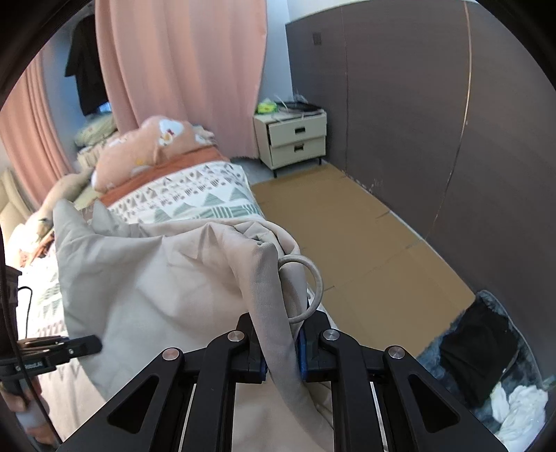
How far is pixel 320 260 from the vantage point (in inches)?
36.57

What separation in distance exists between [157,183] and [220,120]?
90.5 cm

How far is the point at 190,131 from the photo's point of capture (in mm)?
872

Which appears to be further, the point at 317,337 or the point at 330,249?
the point at 330,249

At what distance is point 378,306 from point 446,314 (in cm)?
32.3

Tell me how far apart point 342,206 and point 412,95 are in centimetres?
71.8

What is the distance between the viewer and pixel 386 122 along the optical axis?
854 mm

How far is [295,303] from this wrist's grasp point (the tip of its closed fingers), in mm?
40

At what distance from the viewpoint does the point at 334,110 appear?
1171 millimetres

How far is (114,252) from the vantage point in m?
0.159

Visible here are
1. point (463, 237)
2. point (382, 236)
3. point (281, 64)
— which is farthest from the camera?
point (281, 64)

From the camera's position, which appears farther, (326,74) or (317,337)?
(326,74)

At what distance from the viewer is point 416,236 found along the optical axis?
3.116 ft

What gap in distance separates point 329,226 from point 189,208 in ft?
2.327

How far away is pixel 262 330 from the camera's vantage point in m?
0.072

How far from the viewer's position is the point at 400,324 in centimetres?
67.5

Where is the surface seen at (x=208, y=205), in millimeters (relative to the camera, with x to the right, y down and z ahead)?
(-201, -95, 568)

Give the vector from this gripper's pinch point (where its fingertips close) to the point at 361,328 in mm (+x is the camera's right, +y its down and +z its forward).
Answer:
(290, 283, 565)

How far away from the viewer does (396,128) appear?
818mm

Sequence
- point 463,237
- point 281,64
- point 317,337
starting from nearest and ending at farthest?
1. point 317,337
2. point 463,237
3. point 281,64

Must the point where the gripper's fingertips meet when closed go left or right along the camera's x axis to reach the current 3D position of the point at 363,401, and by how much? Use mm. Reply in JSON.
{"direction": "right", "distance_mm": 21}

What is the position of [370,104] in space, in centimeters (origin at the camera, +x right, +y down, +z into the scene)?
(46.7, -71.1, 88.7)

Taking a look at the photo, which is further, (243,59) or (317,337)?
(243,59)

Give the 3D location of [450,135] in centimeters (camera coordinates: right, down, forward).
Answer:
(66.4, -40.7, 56.3)

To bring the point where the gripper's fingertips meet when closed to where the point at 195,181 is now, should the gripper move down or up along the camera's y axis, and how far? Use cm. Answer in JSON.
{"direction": "up", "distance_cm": 23.5}

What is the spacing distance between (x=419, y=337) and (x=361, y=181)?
97.5 cm

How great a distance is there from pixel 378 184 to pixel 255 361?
49.32 inches
